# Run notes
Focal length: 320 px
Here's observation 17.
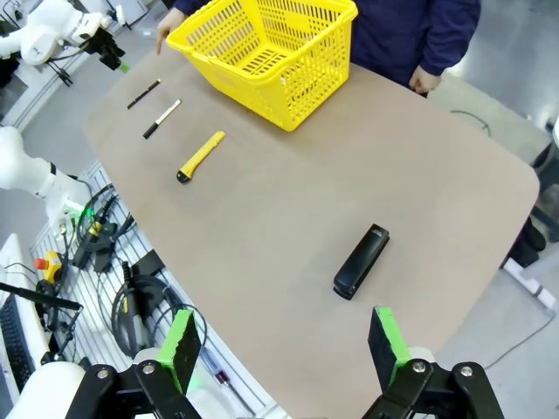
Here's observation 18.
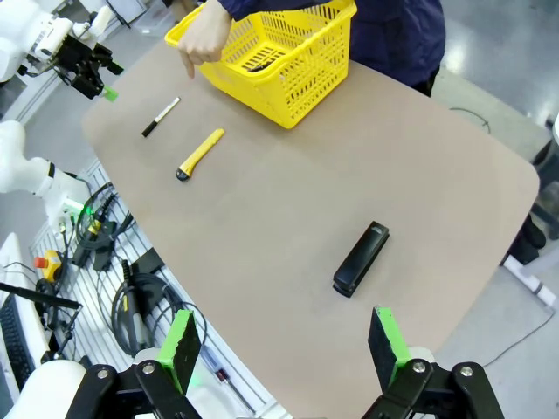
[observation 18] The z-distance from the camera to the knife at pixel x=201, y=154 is 68.1 cm.
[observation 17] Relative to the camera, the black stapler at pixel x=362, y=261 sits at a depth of 43.8 cm.
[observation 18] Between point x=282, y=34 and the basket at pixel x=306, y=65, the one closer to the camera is the basket at pixel x=306, y=65.
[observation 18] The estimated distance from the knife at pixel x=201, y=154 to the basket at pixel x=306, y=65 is 30.6 cm.
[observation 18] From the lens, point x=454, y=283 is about 41.2 cm away.
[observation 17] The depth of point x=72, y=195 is 81.6 cm.
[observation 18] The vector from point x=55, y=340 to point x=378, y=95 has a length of 100.8 cm.
